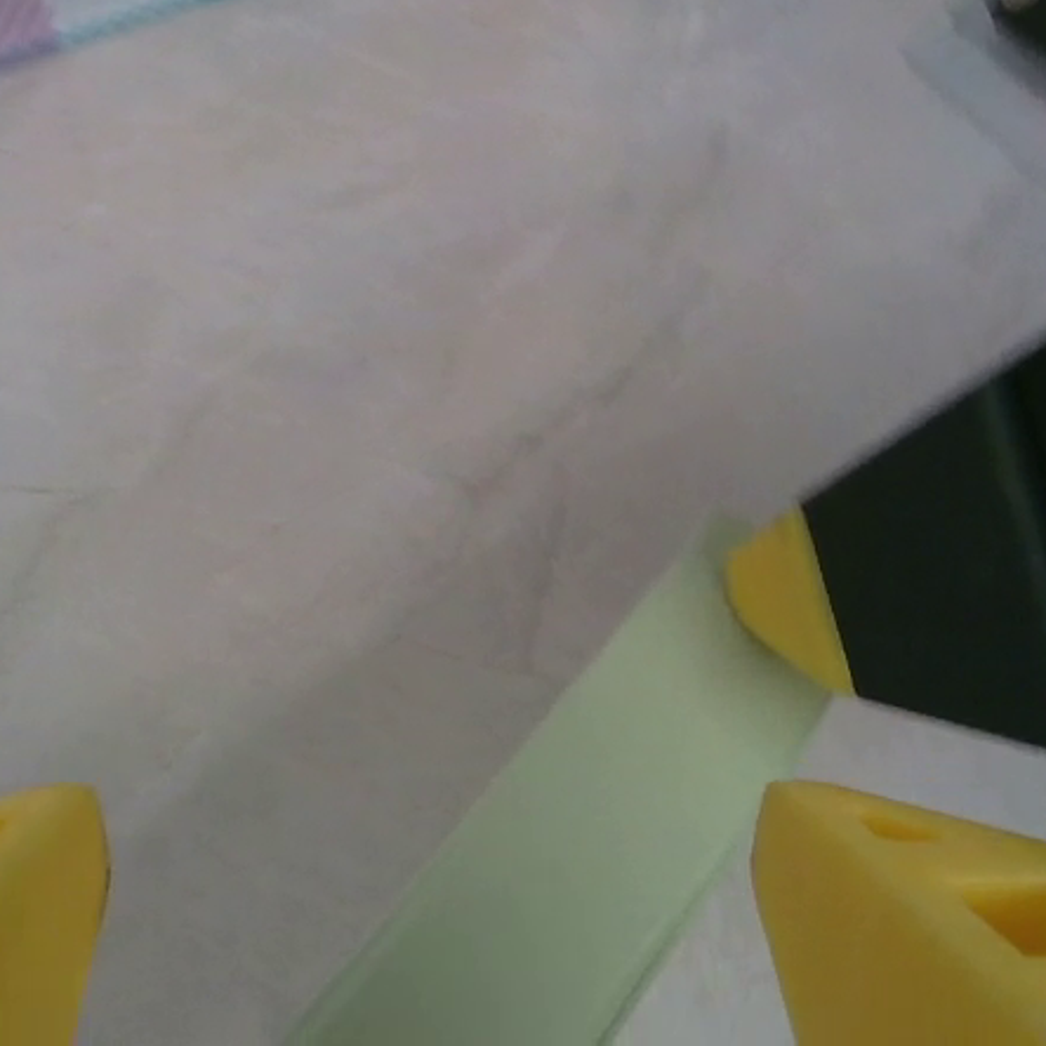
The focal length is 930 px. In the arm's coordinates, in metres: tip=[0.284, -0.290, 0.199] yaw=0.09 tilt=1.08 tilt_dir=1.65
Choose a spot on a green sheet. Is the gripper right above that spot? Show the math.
Green sheet: pixel (526, 938)
Where the gripper would land: (420, 961)
Error right in the image ≈ 0.018 m
Error up in the image ≈ 0.003 m
Image right, in the arm's axes = (cos(yaw), sin(yaw)) = (cos(0.09), sin(0.09)) = (0.996, 0.090)
Image up, in the arm's axes = (-sin(yaw), cos(yaw)) = (-0.090, 0.996)
Move = error right * image right + error up * image up = 0.018 * (0.996, 0.090) + 0.003 * (-0.090, 0.996) = (0.018, 0.005) m
New position = tip + move = (0.284, -0.290) + (0.018, 0.005) = (0.302, -0.285) m
Distance to move = sqrt(0.018^2 + 0.005^2) = 0.019 m
Lined up (within 0.02 m)? 0.019 < 0.02, so yes
